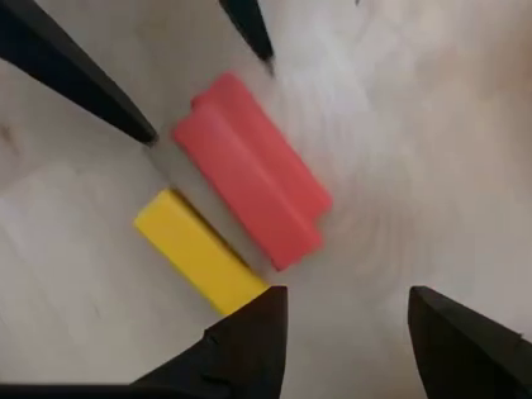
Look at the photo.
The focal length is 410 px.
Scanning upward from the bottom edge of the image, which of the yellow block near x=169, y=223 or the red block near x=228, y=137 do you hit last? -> the red block
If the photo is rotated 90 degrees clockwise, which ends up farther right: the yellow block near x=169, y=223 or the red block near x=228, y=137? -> the red block
